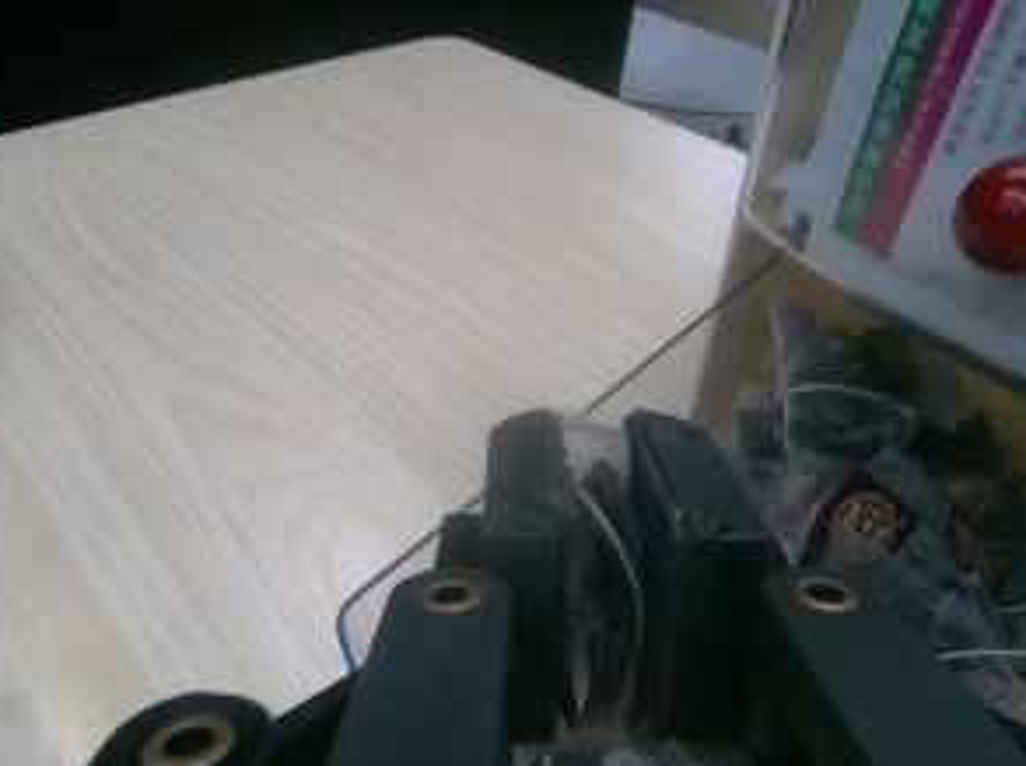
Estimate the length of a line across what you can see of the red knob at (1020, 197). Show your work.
Physical span ≈ 1.7 cm
Edges: (1020, 155), (1020, 271)
Span in the image = 271 - 155 = 116 px
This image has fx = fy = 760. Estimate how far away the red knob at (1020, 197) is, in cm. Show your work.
Distance = focal length · physical span / span in the image = 760 · 1.7 / 116 = 11.1 cm
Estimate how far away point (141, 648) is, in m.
0.207
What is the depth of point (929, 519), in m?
0.171
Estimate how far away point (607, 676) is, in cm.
8.4
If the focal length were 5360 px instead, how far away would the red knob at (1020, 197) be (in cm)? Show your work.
Distance = focal length · physical span / span in the image = 5360 · 1.7 / 116 = 78.6 cm
